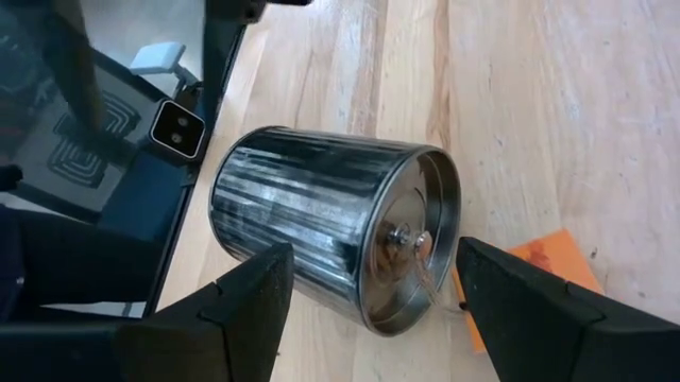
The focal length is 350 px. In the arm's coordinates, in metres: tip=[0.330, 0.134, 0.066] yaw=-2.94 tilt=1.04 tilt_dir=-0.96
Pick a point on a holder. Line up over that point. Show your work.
Holder: pixel (329, 239)
Going straight down, the gripper lands at: (373, 252)
Offset right in the picture ≈ -0.013 m
Offset up in the picture ≈ 0.006 m
Picture right, in the arm's axes = (cos(yaw), sin(yaw)) = (cos(-2.94), sin(-2.94)) = (-0.980, -0.200)
Picture up, in the arm's axes = (-sin(yaw), cos(yaw)) = (0.200, -0.980)
Move = offset right * picture right + offset up * picture up = -0.013 * (-0.980, -0.200) + 0.006 * (0.200, -0.980) = (0.014, -0.003) m
New position = tip + move = (0.330, 0.134) + (0.014, -0.003) = (0.344, 0.131) m
Length of the move = sqrt(0.014^2 + (-0.003)^2) = 0.014 m
Lined up before the move (within 0.02 m)? 0.014 < 0.02, so yes
